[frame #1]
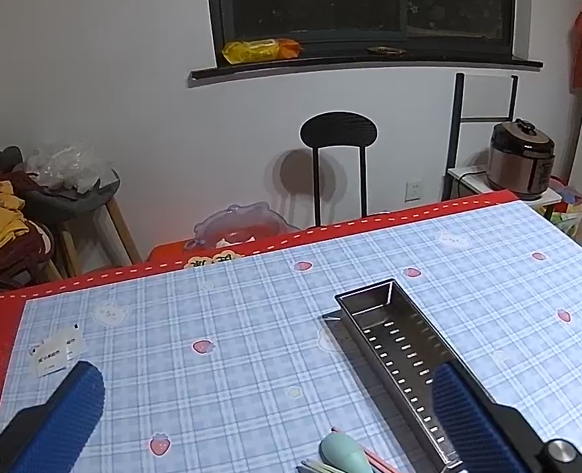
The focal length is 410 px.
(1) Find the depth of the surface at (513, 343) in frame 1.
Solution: Roughly 20.0 in
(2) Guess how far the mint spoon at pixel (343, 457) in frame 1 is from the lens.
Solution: Roughly 14.8 in
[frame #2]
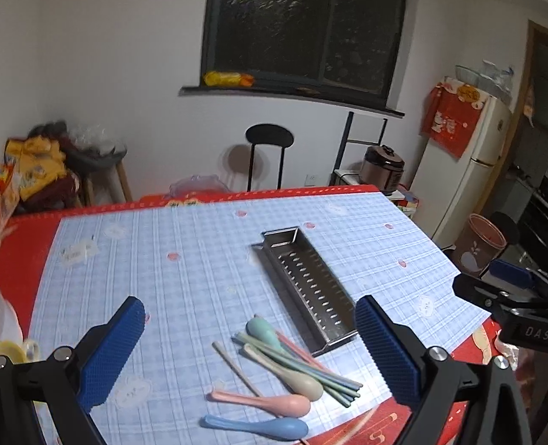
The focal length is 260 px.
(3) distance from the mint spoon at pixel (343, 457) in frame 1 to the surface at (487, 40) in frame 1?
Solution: Roughly 74.0 in
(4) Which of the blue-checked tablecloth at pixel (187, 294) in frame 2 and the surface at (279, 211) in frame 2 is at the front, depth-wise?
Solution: The blue-checked tablecloth at pixel (187, 294) in frame 2
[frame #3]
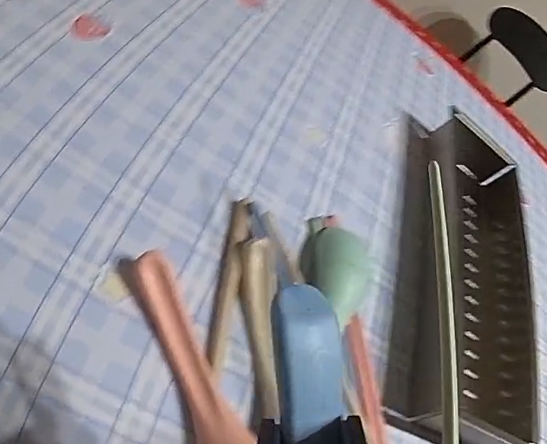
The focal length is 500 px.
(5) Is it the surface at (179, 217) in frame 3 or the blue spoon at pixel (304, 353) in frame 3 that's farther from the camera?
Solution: The surface at (179, 217) in frame 3
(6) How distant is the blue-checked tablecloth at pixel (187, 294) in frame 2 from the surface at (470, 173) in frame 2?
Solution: Roughly 77.2 in
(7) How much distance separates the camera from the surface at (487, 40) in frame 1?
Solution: Roughly 62.8 in
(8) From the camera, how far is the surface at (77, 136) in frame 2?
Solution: Roughly 33.2 in
